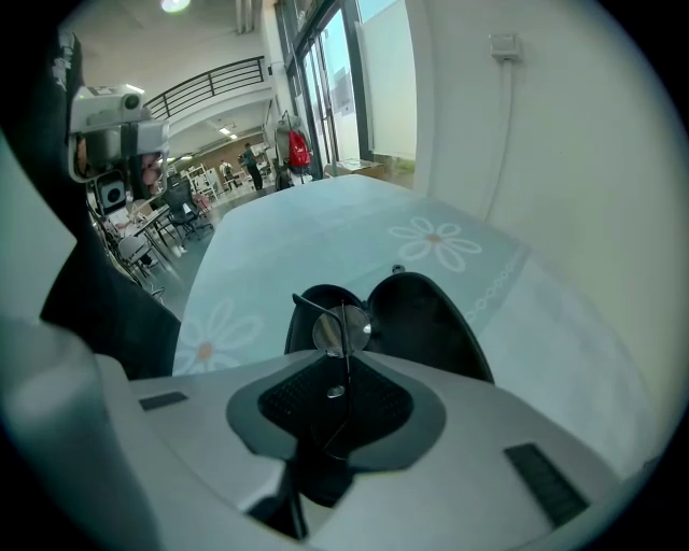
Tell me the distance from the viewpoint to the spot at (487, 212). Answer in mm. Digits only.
432
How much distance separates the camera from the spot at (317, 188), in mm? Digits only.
547
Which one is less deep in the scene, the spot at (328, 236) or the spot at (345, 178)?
spot at (328, 236)
